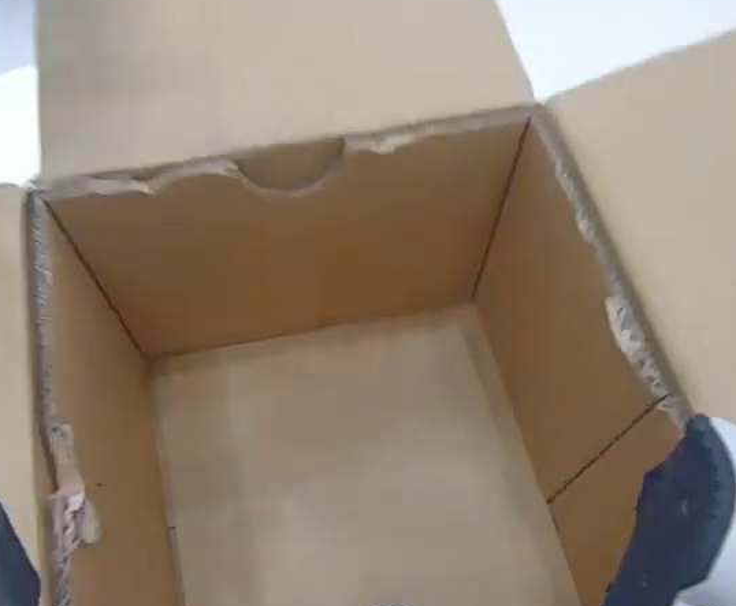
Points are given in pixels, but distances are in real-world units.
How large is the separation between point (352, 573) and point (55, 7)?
32.7 centimetres

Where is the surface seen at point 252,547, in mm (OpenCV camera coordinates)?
(-69, 138, 354)

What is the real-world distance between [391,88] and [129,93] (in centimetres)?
11.9

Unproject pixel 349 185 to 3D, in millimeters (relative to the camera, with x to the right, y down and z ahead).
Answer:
(-12, -54, 324)

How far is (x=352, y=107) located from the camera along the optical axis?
0.315 meters

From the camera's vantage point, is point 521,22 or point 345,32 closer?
point 345,32

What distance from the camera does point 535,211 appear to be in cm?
32.5

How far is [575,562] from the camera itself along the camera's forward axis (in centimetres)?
34.1

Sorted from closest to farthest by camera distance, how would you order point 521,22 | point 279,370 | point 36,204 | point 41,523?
1. point 41,523
2. point 36,204
3. point 279,370
4. point 521,22

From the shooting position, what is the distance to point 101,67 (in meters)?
0.325

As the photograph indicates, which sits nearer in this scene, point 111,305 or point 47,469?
point 47,469

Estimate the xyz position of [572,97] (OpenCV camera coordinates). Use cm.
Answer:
(8.8, -8.9, 31.0)

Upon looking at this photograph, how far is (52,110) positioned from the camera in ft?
1.021

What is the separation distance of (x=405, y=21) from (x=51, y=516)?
0.275 meters

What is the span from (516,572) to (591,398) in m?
0.120

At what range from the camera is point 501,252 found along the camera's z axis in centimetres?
37.7

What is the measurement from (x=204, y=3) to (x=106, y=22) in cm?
4.8

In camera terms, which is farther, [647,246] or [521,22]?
[521,22]

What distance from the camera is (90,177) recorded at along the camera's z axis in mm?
295

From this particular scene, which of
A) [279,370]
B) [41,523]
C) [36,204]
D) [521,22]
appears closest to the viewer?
[41,523]

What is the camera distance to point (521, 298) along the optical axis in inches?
14.11

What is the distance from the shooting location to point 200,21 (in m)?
0.340

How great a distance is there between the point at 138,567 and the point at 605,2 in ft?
5.779
